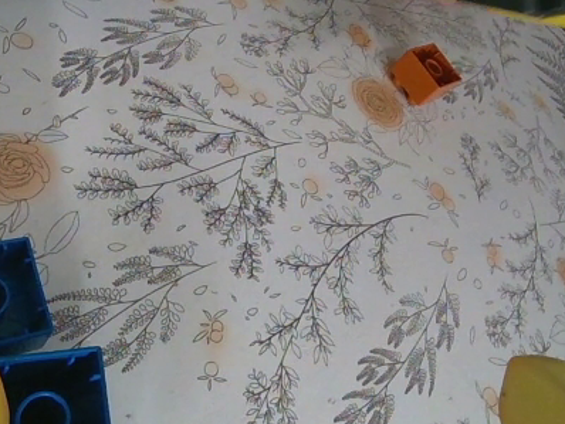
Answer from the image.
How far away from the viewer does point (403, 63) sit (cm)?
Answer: 35.1 centimetres
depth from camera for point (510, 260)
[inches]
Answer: 13.3 inches
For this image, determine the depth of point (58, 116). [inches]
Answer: 8.7 inches
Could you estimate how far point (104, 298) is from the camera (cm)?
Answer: 19.6 centimetres
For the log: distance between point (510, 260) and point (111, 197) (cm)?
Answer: 23.8 centimetres
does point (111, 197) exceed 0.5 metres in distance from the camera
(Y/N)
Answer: N
